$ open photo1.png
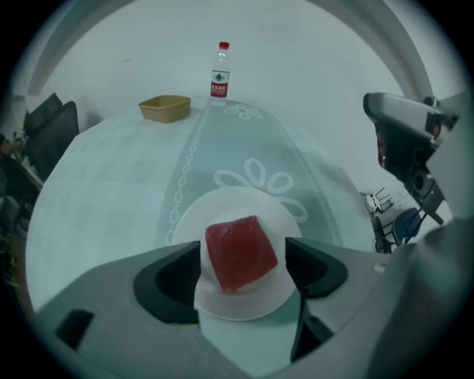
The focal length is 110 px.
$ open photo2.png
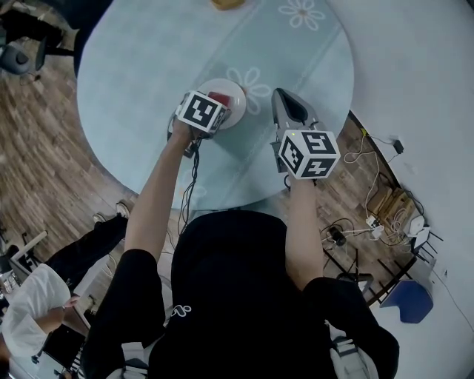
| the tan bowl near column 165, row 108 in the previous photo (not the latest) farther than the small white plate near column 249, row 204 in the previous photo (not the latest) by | 0.069 metres |
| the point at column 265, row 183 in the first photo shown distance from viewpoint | 0.184 metres |
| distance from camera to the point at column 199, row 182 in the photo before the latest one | 0.162 metres |
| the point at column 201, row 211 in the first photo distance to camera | 0.128 metres |
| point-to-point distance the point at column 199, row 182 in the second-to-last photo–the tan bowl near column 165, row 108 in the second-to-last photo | 0.240 metres |
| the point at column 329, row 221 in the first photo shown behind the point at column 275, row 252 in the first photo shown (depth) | 0.039 metres |
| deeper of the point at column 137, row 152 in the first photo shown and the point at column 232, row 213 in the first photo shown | The point at column 137, row 152 in the first photo shown |
